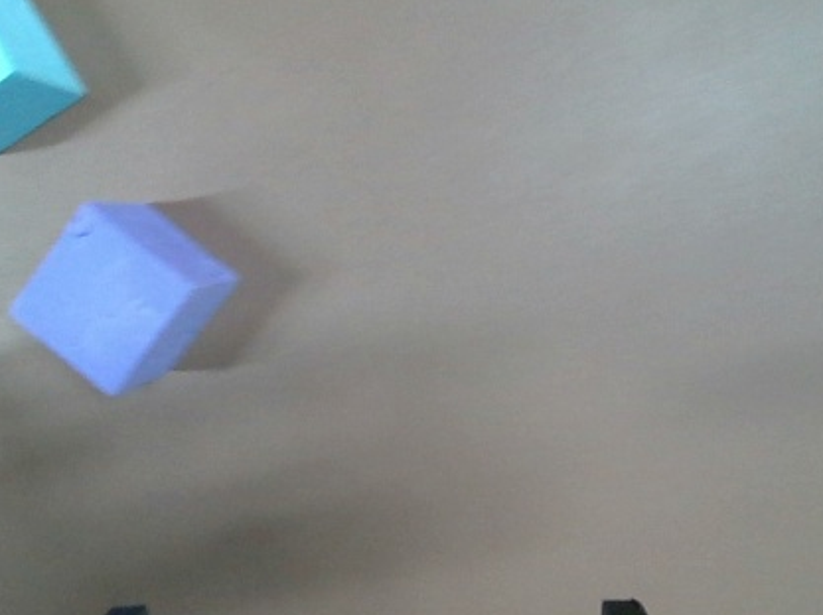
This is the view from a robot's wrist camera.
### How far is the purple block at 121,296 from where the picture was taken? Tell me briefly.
The purple block at 121,296 has a depth from the camera of 321 mm.

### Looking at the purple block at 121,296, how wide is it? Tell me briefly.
The span of the purple block at 121,296 from edge to edge is 72 mm.

